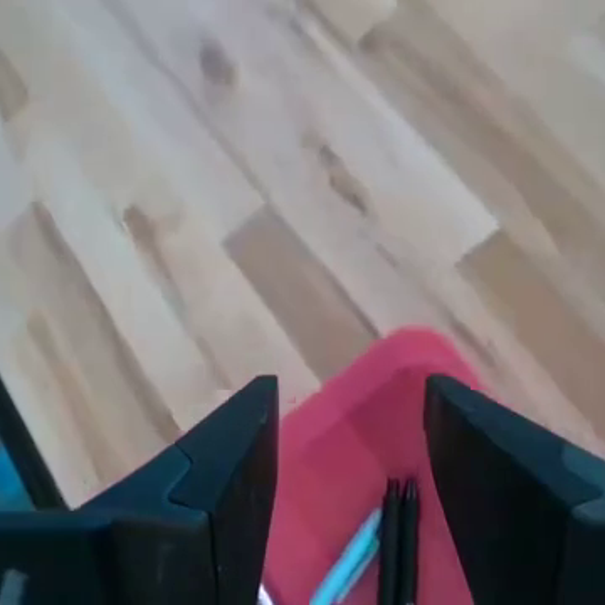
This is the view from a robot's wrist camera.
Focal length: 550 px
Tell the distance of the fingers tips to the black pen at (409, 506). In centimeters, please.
19.9 cm
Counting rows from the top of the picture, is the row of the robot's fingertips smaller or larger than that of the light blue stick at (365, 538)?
smaller
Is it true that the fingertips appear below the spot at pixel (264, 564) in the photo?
no
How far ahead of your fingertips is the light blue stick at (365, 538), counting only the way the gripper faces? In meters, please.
0.131 m
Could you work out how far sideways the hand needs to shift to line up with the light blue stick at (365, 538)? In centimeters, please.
2.0 cm to the right
